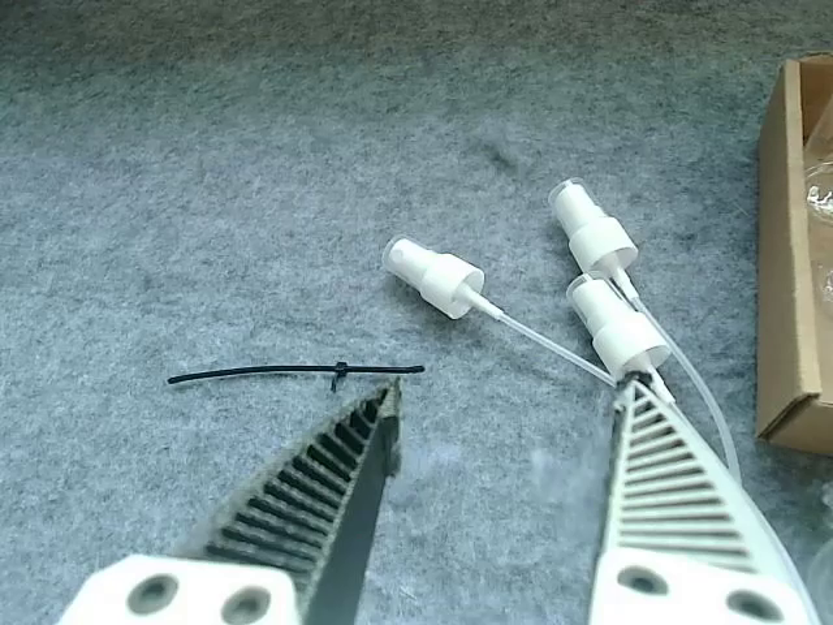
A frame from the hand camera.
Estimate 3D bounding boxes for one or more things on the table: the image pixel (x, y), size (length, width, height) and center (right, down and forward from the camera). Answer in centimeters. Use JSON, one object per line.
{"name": "white spray nozzle", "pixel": [624, 337], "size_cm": [4.4, 2.1, 2.1], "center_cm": [7.2, 0.6, 22.2]}
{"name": "white spray nozzle", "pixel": [448, 283], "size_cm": [5.6, 2.0, 2.2], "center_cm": [0.9, -1.1, 24.3]}

